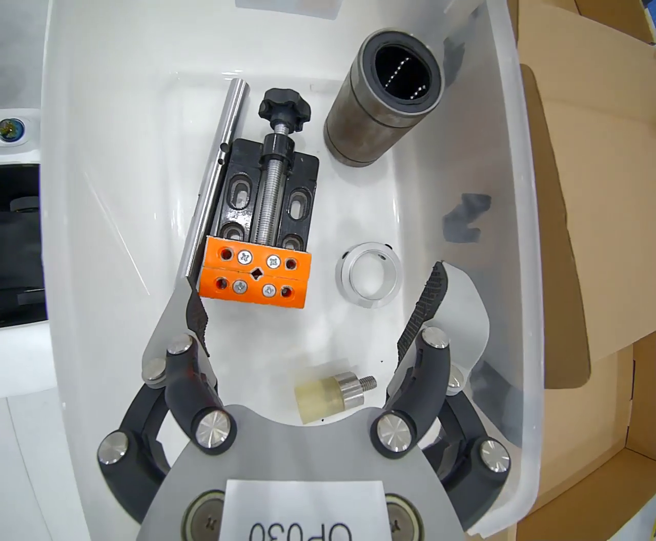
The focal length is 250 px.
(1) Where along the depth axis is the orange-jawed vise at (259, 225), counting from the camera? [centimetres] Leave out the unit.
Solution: 14.7
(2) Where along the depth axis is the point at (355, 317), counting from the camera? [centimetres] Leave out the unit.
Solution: 19.6
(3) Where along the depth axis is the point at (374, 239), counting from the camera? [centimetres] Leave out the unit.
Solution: 19.8
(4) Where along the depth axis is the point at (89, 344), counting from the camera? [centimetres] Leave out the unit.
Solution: 16.0
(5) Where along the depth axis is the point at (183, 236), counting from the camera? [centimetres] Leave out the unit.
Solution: 17.1
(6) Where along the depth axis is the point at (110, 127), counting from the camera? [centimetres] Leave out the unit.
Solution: 16.2
